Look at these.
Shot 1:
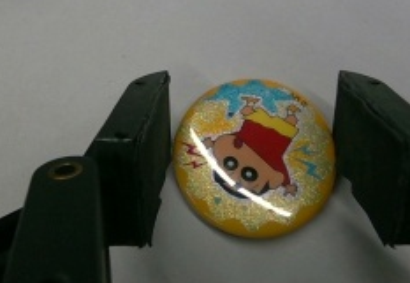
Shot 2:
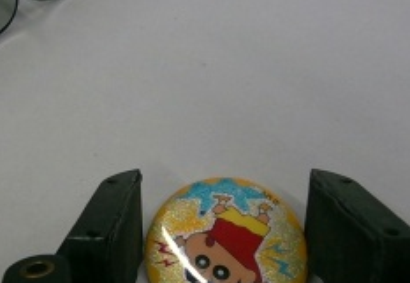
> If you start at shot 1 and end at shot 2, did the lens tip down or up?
Up
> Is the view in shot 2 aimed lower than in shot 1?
No
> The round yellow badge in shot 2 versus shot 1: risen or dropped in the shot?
Dropped
